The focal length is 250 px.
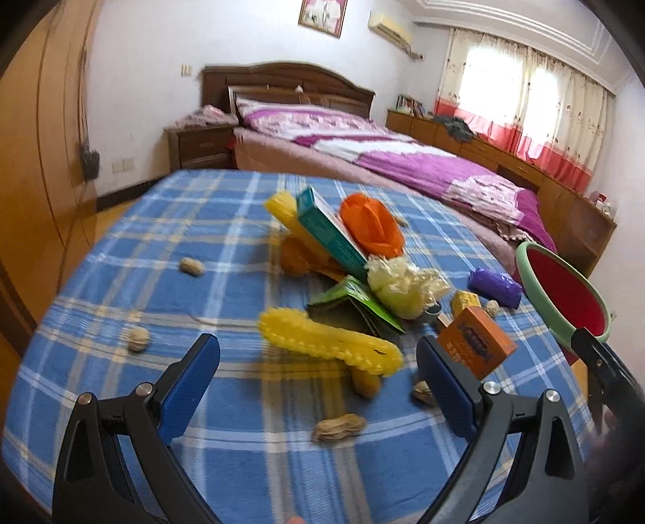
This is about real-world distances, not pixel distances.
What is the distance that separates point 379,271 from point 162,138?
196.0 cm

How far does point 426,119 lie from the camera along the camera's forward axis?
266.2 cm

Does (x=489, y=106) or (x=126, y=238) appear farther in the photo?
(x=489, y=106)

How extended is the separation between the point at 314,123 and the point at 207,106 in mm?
830

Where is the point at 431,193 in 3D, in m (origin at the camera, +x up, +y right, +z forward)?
(0.266, 0.406, 0.812)

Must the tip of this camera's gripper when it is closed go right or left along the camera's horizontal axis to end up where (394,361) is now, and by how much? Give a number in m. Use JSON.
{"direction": "right", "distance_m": 0.042}

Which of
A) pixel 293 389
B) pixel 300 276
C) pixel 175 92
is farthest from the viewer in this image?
pixel 175 92

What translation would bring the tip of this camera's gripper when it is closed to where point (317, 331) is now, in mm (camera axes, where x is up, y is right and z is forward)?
(-1, -1, 2)

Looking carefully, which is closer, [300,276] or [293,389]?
[293,389]

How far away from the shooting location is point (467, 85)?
223.4 centimetres

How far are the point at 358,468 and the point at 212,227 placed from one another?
274mm

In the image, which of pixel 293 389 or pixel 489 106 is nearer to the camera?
pixel 293 389

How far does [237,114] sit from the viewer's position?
1546 millimetres

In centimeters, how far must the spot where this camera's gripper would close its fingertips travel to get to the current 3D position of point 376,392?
5.8

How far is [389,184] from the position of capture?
884 mm

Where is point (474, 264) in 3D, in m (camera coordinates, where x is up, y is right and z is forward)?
(0.003, 0.219, 0.303)

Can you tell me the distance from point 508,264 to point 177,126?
76.42 inches

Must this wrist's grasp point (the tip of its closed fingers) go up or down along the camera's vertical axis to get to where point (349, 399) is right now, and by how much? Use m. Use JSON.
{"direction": "down", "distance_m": 0.049}

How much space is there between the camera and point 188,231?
0.843ft

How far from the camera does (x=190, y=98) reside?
4.440 ft

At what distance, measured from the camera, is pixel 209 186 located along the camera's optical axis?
37.0 cm

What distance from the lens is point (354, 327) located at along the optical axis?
0.620 feet

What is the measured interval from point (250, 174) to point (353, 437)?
444 millimetres

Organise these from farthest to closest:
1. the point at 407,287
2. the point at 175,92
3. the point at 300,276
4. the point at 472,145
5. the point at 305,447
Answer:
the point at 472,145 > the point at 175,92 > the point at 300,276 > the point at 407,287 > the point at 305,447

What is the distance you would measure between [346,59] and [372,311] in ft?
9.824

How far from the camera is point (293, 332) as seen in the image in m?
0.130

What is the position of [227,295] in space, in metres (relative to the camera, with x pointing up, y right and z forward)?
(-0.024, -0.076, 0.195)
